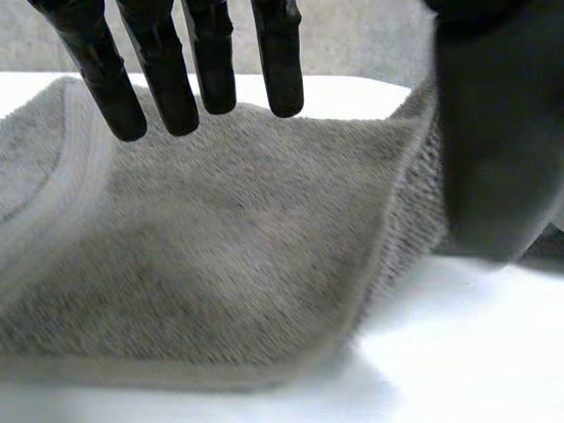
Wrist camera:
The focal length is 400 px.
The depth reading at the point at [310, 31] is 85 centimetres.
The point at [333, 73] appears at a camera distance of 93 centimetres.
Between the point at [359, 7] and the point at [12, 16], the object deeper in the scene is the point at [359, 7].
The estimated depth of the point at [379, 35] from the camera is 97 centimetres.
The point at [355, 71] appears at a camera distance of 97 centimetres.
